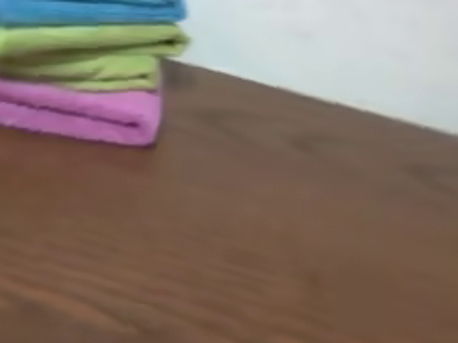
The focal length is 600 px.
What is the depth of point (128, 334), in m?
0.302
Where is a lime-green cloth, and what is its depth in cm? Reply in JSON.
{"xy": [88, 56], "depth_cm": 44.5}
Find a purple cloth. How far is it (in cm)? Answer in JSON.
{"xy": [30, 106], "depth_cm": 42.8}
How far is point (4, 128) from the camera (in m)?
0.424
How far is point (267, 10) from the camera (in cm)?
61.0
